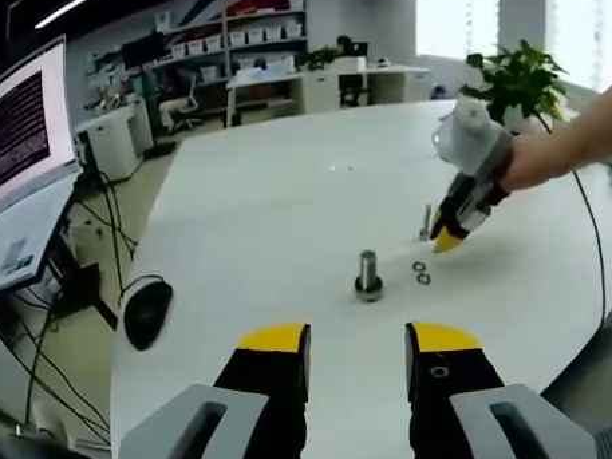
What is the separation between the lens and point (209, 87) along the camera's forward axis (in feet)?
14.665

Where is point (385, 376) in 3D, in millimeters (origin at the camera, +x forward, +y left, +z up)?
(258, -75, -155)

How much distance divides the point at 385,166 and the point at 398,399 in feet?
1.765

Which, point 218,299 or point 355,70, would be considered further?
point 355,70

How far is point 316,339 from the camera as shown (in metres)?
0.311

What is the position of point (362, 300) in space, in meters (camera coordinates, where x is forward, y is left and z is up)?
(0.346, -0.069, -0.091)

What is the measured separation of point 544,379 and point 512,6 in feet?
10.604

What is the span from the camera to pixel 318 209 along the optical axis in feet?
1.739

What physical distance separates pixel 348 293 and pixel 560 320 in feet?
0.957

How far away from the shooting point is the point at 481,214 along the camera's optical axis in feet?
0.922

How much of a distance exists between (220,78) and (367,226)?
5152 millimetres

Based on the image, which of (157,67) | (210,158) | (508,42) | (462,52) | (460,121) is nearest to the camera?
(460,121)

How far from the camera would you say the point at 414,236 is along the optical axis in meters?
0.431

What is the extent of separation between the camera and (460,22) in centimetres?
246.5

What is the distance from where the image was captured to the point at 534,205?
17.33 inches

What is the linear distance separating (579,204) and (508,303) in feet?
1.308

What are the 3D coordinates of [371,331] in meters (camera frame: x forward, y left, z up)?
(0.308, -0.072, -0.119)

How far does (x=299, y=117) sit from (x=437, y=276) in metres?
0.950

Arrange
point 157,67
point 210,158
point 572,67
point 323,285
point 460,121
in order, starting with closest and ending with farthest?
point 460,121
point 323,285
point 210,158
point 572,67
point 157,67

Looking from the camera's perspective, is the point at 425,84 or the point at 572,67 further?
the point at 425,84

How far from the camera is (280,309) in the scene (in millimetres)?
352

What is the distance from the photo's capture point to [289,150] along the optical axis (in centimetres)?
80.4

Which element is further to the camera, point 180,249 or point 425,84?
point 425,84
